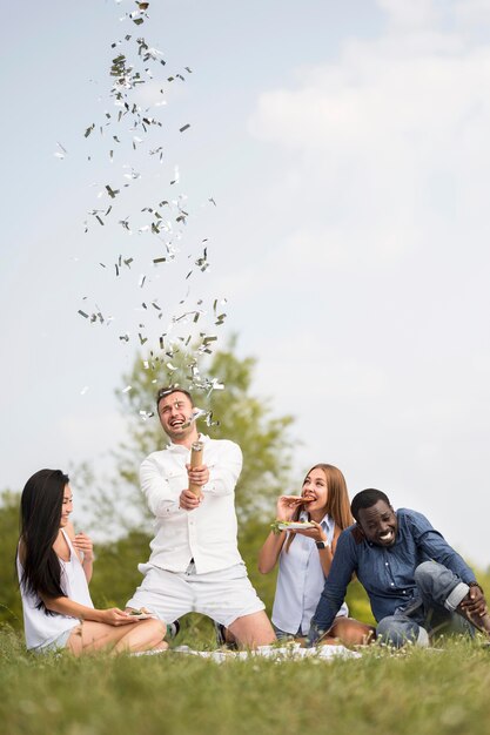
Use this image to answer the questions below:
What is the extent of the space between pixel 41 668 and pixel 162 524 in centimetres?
319

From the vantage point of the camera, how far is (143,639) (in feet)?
24.5

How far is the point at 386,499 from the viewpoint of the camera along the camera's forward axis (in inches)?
312

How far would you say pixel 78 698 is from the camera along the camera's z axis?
4309mm

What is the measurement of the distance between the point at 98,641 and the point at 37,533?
3.01 feet

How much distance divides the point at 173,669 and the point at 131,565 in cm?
1466

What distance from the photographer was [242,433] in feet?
65.7

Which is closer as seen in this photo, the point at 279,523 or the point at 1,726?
the point at 1,726

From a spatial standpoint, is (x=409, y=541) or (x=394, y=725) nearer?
(x=394, y=725)

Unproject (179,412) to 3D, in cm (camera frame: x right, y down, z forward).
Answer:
(-57, 39, 878)

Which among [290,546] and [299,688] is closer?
[299,688]

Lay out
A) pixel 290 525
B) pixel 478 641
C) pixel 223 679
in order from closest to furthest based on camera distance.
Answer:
pixel 223 679 → pixel 478 641 → pixel 290 525

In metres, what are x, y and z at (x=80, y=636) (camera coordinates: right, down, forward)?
(-1.21, 1.98, 7.40)

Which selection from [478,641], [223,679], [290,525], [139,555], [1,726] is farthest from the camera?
[139,555]

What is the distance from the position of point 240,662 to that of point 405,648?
158 centimetres

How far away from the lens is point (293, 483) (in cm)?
2006

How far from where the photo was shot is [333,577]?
324 inches

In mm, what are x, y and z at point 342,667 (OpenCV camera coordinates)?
(523, 1609, 5395)

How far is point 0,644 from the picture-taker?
8.59m

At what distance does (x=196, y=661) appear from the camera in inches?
218

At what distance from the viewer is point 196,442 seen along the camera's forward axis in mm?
8141

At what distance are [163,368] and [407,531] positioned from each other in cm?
1180

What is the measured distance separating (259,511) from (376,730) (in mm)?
15562
